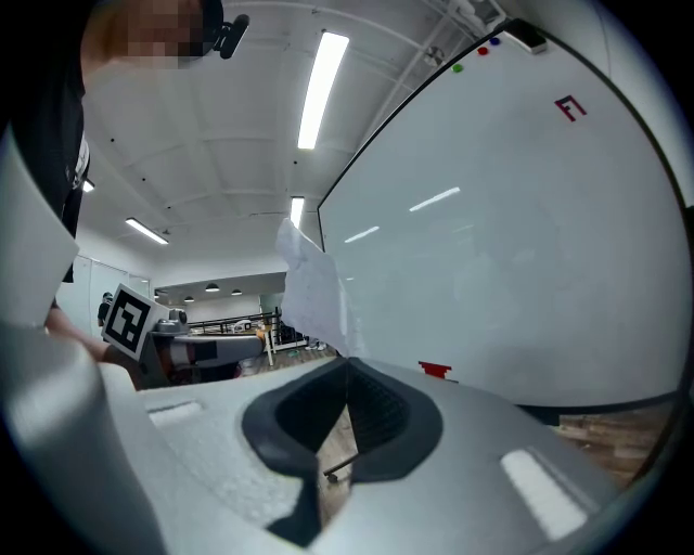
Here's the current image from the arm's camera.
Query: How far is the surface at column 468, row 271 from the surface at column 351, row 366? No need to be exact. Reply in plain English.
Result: Just about 0.4 m.
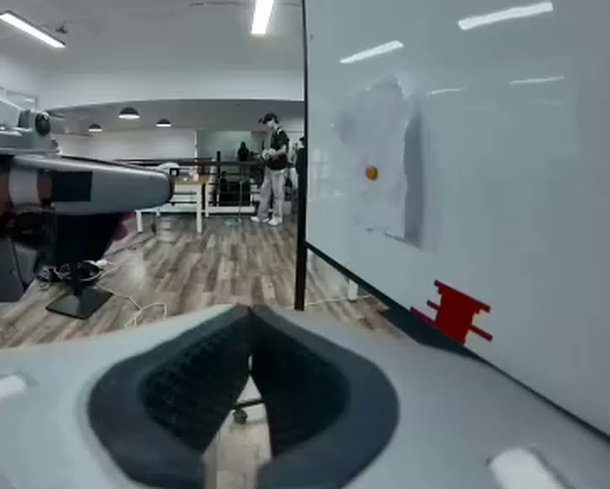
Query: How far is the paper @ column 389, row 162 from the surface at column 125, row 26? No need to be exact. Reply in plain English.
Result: Just about 5.5 m.
